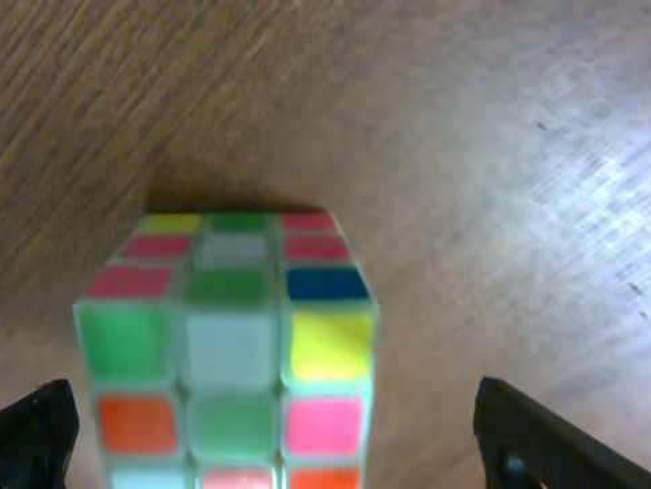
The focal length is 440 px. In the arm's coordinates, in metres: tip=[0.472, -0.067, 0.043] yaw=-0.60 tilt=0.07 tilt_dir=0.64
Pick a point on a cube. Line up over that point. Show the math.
Cube: pixel (229, 341)
Where the gripper would land: (263, 404)
Gap right in the image ≈ -0.007 m
Gap up in the image ≈ 0.021 m
Image right, in the arm's axes = (cos(yaw), sin(yaw)) = (cos(-0.60), sin(-0.60)) = (0.825, -0.565)
Image up, in the arm's axes = (-sin(yaw), cos(yaw)) = (0.565, 0.825)
Move = gap right * image right + gap up * image up = -0.007 * (0.825, -0.565) + 0.021 * (0.565, 0.825) = (0.006, 0.021) m
Goal = tip + move = (0.472, -0.067) + (0.006, 0.021) = (0.478, -0.046) m
Length of the move = sqrt(0.006^2 + 0.021^2) = 0.022 m
Lined up already (within 0.02 m)? 0.022 >= 0.02, so no
